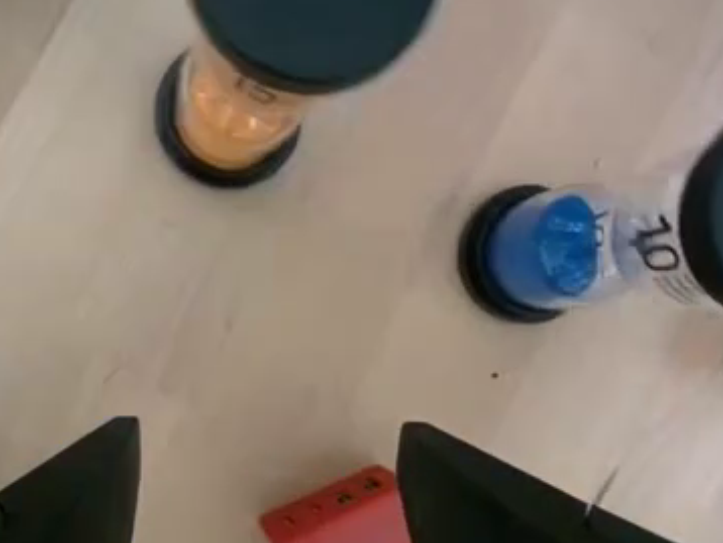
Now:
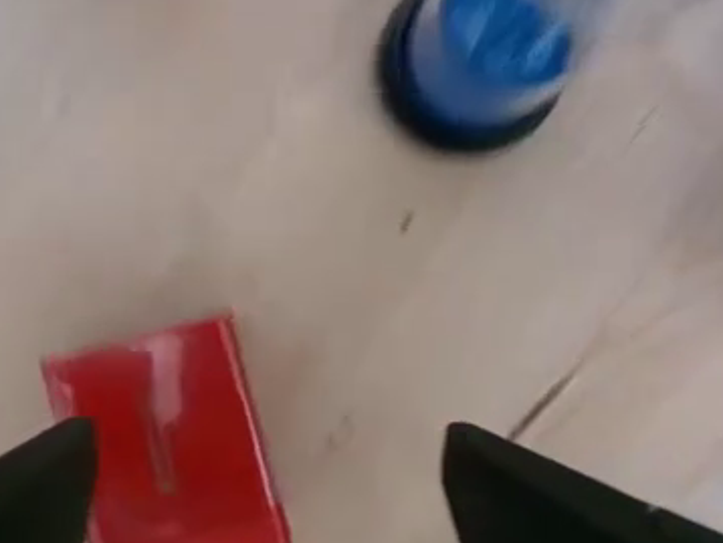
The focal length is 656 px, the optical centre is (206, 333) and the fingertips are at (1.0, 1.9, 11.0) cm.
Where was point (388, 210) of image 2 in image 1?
[481, 369]
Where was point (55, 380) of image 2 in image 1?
out of view
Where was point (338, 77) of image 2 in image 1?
[432, 271]
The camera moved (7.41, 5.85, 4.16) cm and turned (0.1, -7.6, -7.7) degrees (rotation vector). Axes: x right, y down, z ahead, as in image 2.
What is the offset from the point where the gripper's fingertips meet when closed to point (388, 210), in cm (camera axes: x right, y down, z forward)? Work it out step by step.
Same point in image 1: (481, 369)
Lens distortion: small
Without the rotation = (481, 369) rotated by (-0.1, 7.6, 7.7) degrees = (582, 418)
Parallax in y = 418 - 210 = 208 px
Pixels from centre = 418 - 333 = 85 px
Depth = (focal length * move down - pixels from centre * move ahead) / parallax = (656 * 5.85 - 85 * 4.16) / 208 = (3837.6 - 353.6) / 208 = 3484 / 208 = 16.8 cm
Right of the camera = (x - centre x) * depth / focal length = (388 - 206) * 16.8 / 656 = 4.7 cm
Down from the camera = (y - centre y) * depth / focal length = (210 - 333) * 16.8 / 656 = -3.2 cm
From the fingertips = (right, down, depth) - fingertips = (4.7, -3.2, 16.8) - (1.0, 1.9, 11.0) = (3.7, -5.1, 5.8) cm
Would the fingertips close on that exact spot? no
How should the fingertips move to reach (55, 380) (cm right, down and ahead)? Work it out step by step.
Same point in image 1: out of view, so can't triangulate
Estimated depth ≈ 14.6 cm
Right of the camera = (x - centre x) * depth / focal length = (55 - 206) * 14.6 / 656 = -3.4 cm
Down from the camera = (y - centre y) * depth / focal length = (380 - 333) * 14.6 / 656 = 1.0 cm
From the fingertips = (right, down, depth) - fingertips = (-3.4, 1.0, 14.6) - (1.0, 1.9, 11.0) = (-4.4, -0.9, 3.6) cm
Would the fingertips close on that exact spot? no
